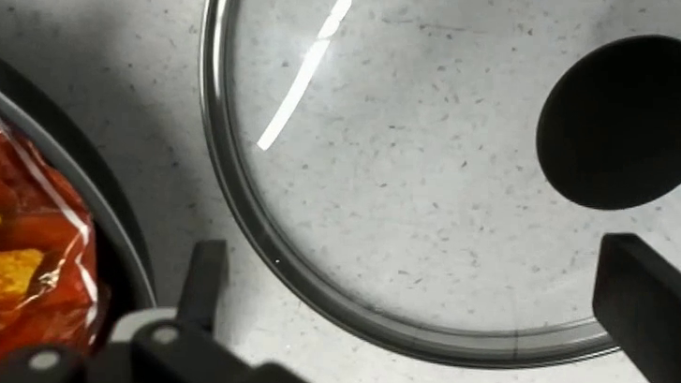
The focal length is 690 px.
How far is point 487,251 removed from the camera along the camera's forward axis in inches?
12.59

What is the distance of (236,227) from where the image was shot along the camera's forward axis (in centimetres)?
30.0

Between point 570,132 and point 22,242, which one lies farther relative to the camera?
point 570,132

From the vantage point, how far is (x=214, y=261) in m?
0.14

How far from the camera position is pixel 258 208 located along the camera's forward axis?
0.970ft

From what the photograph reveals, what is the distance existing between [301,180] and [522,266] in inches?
4.42

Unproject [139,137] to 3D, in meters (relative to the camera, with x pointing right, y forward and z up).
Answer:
(-0.083, 0.277, 0.022)

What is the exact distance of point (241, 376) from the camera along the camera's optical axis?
9.7 cm

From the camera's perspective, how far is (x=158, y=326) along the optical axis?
0.11m

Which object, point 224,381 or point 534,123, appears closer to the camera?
point 224,381

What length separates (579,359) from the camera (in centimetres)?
33.4

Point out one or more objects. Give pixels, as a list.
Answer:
- glass lid (391, 139)

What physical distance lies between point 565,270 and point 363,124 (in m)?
0.12

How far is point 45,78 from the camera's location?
0.26 m

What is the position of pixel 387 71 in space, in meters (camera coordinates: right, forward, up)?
(0.018, 0.278, 0.048)

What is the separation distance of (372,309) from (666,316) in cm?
19.8

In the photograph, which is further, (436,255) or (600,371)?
(600,371)

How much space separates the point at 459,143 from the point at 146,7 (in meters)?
0.14
